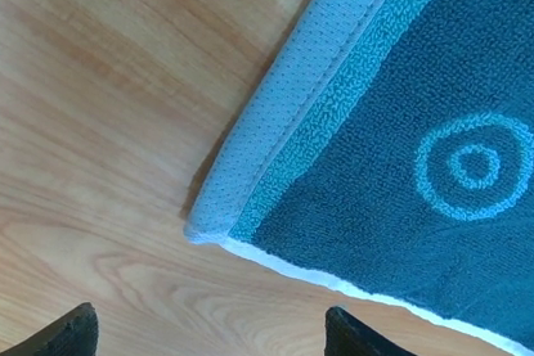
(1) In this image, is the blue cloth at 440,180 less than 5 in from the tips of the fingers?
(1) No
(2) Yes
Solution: (2) Yes
